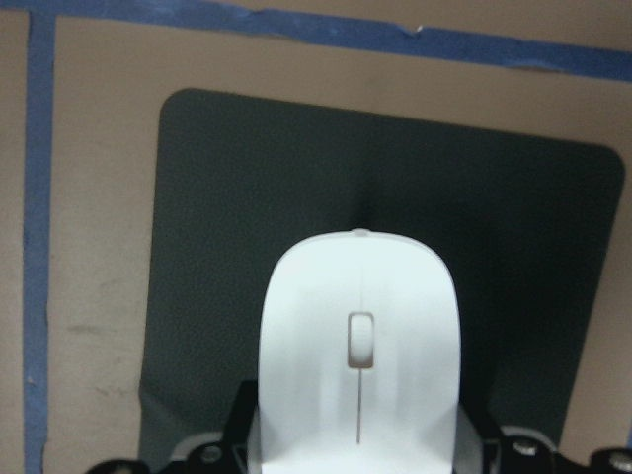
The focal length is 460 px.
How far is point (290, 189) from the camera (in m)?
0.166
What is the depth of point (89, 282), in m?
0.175
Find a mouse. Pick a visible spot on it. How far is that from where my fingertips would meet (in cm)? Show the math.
Where the fingertips would meet: at (352, 405), depth ≈ 16.0 cm
Mouse: at (360, 338), depth ≈ 13.8 cm
Ahead = object depth - fingertip depth = 13.8 - 16.0 = -2.2 cm
Right of the fingertips ≈ 0.1 cm
Down from the fingertips ≈ -2.8 cm
Total distance = √(ahead² + right² + down²) = √((-2.2)² + 0.1² + (-2.8)²) = 3.6 cm
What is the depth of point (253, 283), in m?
0.172
